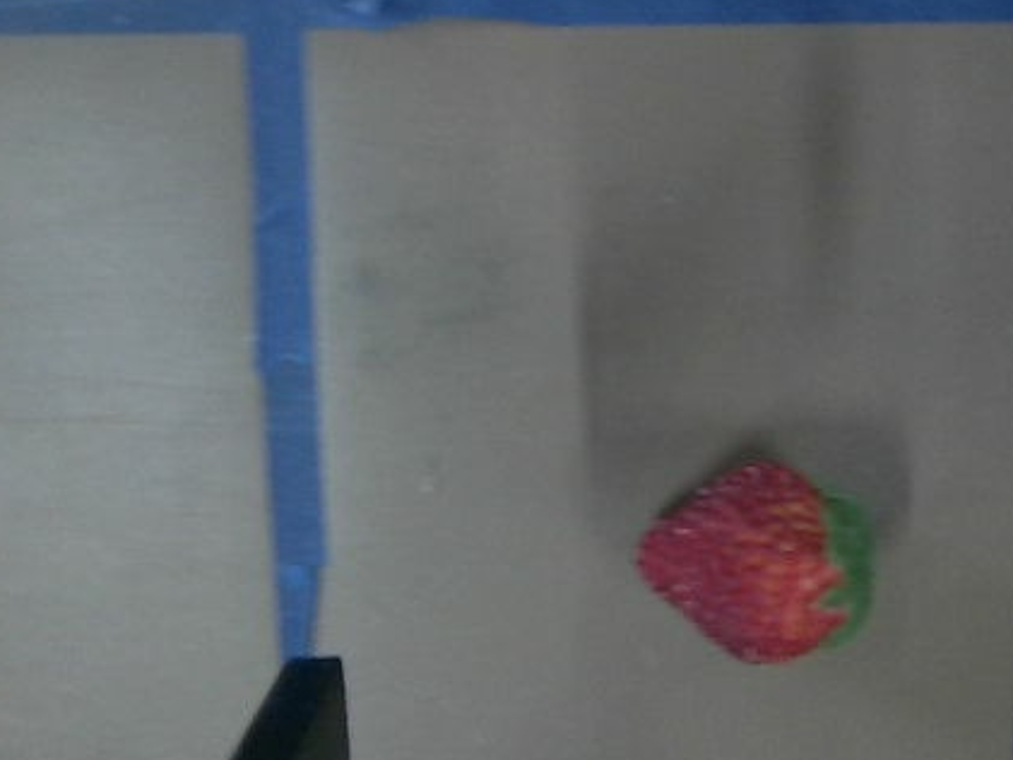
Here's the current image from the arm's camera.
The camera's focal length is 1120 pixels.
From the viewpoint of this photo, the strawberry located at (761, 559) is 17.7 cm away.
Side to side, the width of the strawberry located at (761, 559) is about 3.3 cm.
